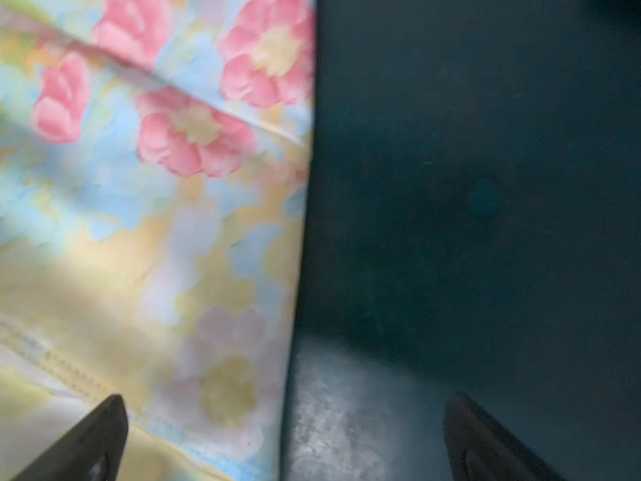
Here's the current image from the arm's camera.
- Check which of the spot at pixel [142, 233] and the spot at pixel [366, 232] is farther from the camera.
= spot at pixel [366, 232]
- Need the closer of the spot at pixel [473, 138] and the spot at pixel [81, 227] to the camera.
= spot at pixel [81, 227]
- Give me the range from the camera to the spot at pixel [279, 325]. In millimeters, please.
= 148
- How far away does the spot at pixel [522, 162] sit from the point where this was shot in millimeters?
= 149
